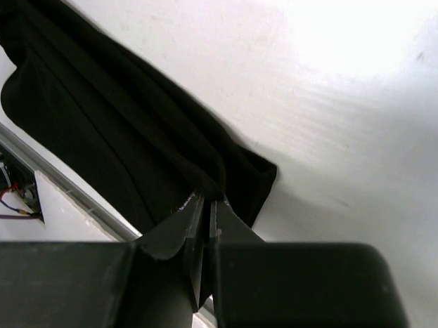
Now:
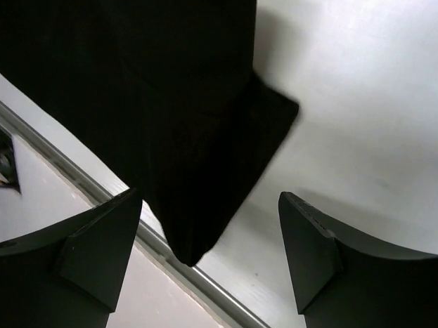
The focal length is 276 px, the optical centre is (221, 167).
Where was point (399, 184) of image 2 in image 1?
[356, 205]
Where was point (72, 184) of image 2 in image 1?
[86, 213]
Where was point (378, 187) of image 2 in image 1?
[340, 209]
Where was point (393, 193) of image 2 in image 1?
[352, 213]
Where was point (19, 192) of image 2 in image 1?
[42, 221]
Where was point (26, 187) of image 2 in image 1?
[48, 217]
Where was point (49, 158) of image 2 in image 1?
[66, 190]
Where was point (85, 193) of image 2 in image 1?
[98, 220]
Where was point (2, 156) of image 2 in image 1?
[26, 190]
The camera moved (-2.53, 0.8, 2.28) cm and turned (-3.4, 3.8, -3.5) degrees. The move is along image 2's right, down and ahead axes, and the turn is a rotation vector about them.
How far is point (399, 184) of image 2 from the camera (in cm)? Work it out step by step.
Same point in image 1: (356, 205)
Lens distortion: small
Without the rotation = (356, 205) rotated by (3.4, -3.8, 3.5) degrees = (331, 195)
Shift in x = 331 - 399 = -68 px
Pixels from centre = 331 - 221 = 110 px
Depth = (focal length * move right - pixels from centre * move ahead) / shift = (276 * (-2.53) - 110 * 2.28) / (-68) = (-698.28 - 250.8) / (-68) = -949.08 / (-68) = 14.0 cm
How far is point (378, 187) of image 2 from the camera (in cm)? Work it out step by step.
Same point in image 1: (340, 209)
Lens distortion: small
Without the rotation = (340, 209) rotated by (3.4, -3.8, 3.5) degrees = (316, 198)
Shift in x = 316 - 378 = -62 px
Pixels from centre = 316 - 221 = 95 px
Depth = (focal length * move right - pixels from centre * move ahead) / shift = (276 * (-2.53) - 95 * 2.28) / (-62) = (-698.28 - 216.6) / (-62) = -914.88 / (-62) = 14.8 cm
